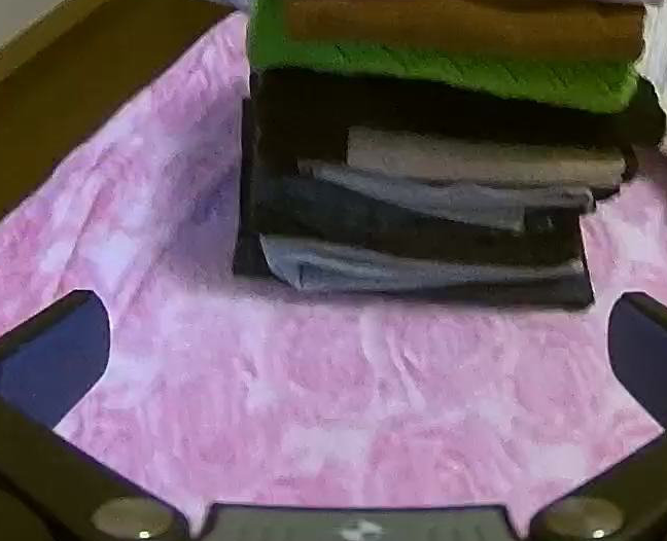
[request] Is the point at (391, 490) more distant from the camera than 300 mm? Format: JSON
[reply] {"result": true}
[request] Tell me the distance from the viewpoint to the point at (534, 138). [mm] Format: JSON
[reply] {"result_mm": 552}
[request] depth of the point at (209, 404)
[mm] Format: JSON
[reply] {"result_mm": 594}
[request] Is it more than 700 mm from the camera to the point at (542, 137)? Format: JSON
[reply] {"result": false}
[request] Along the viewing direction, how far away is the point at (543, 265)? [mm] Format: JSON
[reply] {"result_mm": 652}
